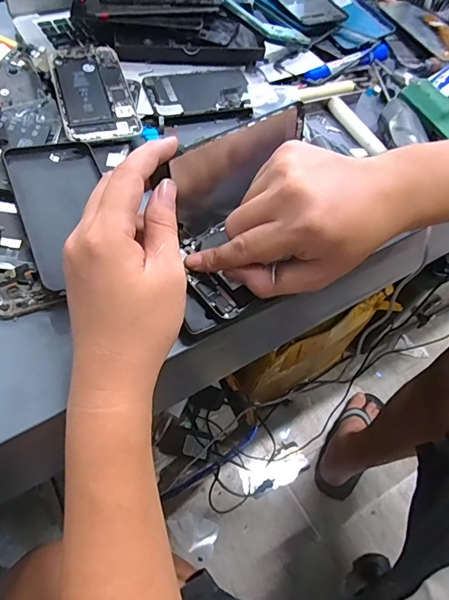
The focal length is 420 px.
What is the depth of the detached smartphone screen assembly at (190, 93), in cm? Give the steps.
Edge pixels: (147, 98), (247, 89)
Real span ≈ 11.3 cm
Span in pixels = √((247 − 147)² + (98 − 89)²) = 100 px
Distance = focal length × real span / span in pixels = 420 × 11.3 / 100 = 47.5 cm
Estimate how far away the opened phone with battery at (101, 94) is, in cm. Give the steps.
Edge pixels: (82, 47), (107, 141)
Real span ≈ 10.3 cm
Span in pixels = √((107 − 82)² + (141 − 47)²) = 97 px
Distance = focal length × real span / span in pixels = 420 × 10.3 / 97 = 44.6 cm
